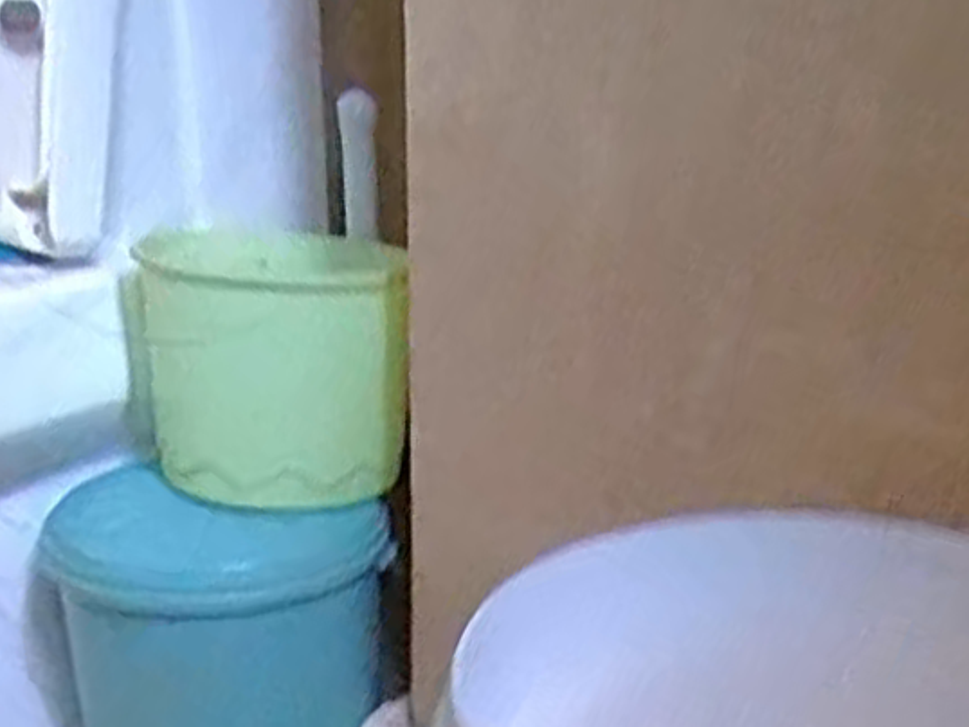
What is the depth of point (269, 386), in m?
0.690
